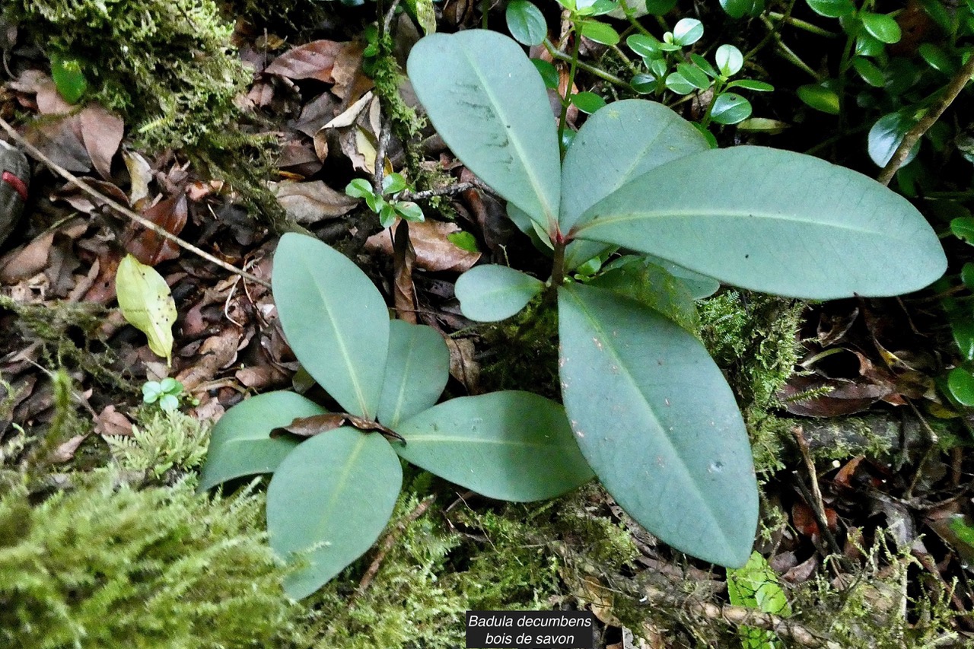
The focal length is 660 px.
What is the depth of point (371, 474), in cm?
27.8
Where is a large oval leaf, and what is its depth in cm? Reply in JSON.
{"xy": [772, 225], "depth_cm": 25.5}
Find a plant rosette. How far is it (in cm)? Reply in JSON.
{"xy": [685, 232], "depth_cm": 25.8}
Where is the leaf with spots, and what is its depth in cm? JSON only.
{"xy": [657, 423], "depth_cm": 25.7}
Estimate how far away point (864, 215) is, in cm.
25.2
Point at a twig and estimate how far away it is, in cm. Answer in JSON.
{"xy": [743, 618], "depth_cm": 30.5}
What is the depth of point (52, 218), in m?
0.42
